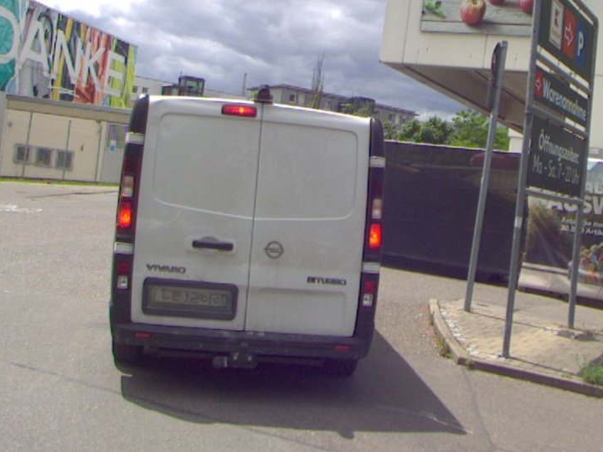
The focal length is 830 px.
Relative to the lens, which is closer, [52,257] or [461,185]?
[52,257]

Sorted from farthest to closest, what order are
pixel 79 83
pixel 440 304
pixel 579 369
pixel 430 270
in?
pixel 79 83
pixel 430 270
pixel 440 304
pixel 579 369

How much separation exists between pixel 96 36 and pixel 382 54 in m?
42.7

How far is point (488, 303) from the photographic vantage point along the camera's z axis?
35.6 feet

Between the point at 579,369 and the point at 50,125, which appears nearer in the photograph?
the point at 579,369

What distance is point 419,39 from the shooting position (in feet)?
68.9

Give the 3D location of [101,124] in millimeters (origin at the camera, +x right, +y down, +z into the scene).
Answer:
(-9605, -4758, 40202)

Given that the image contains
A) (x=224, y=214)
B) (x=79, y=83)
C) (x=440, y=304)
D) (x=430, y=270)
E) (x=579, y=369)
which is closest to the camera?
(x=224, y=214)

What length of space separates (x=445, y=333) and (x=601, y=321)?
3513mm

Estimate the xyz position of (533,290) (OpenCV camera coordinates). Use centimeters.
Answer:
(346, 92, 1218)

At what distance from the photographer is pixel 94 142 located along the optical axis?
40.4m

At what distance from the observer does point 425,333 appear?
8382 mm

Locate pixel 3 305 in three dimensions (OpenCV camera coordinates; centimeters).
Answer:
(-278, 71, 788)

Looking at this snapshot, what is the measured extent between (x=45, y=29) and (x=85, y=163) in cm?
1689

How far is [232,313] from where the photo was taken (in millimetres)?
5464

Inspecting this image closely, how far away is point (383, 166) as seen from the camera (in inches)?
218

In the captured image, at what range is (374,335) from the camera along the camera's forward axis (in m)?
5.53

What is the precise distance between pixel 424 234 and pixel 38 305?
22.1 feet

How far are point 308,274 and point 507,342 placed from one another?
2.98 meters

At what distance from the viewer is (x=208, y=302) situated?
5464 mm

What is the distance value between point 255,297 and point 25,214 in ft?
37.5

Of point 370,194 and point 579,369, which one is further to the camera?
point 579,369

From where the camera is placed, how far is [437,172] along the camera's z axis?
42.6 feet
